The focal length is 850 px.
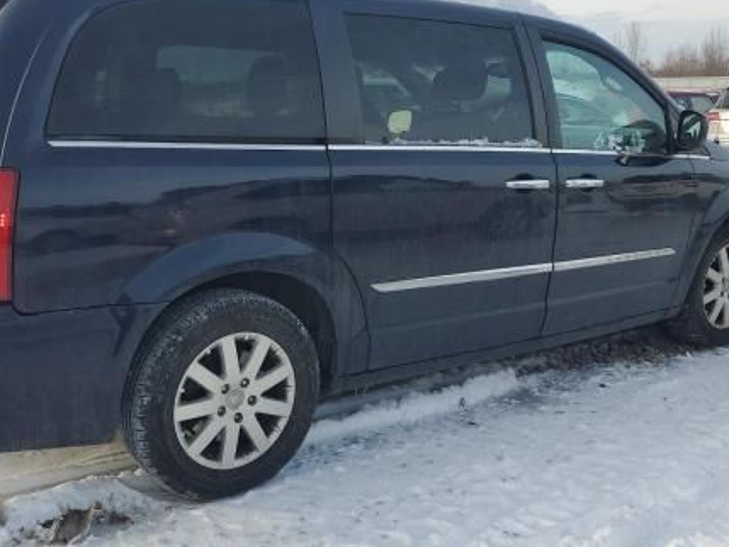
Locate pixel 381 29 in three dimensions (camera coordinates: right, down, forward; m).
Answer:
(0.07, -0.98, 3.44)

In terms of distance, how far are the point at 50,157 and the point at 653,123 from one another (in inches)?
127

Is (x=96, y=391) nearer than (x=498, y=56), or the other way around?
(x=96, y=391)

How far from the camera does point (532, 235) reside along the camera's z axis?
3.88m

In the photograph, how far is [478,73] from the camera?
3776 millimetres

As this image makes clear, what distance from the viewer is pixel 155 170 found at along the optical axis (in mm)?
2735

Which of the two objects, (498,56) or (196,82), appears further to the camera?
(498,56)

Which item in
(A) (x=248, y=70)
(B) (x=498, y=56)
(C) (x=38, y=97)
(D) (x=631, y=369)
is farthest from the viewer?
(D) (x=631, y=369)

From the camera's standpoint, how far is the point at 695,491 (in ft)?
10.2

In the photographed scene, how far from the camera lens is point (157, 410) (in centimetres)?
283

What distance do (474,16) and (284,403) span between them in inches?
75.8

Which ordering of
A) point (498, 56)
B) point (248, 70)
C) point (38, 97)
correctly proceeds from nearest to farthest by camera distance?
point (38, 97), point (248, 70), point (498, 56)

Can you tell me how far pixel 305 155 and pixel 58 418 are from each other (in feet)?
4.14

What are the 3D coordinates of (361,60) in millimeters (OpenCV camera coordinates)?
(-15, -830, 3332)

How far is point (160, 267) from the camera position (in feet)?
9.06

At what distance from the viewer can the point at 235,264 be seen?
292 cm

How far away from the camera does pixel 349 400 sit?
3.98m

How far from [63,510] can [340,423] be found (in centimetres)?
126

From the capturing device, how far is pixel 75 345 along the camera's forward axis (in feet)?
8.65

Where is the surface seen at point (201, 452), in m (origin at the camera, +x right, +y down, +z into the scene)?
(-0.58, 0.63, 2.97)

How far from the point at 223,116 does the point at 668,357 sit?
10.1 ft

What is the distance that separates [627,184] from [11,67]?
2947mm

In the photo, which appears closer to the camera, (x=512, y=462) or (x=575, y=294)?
(x=512, y=462)
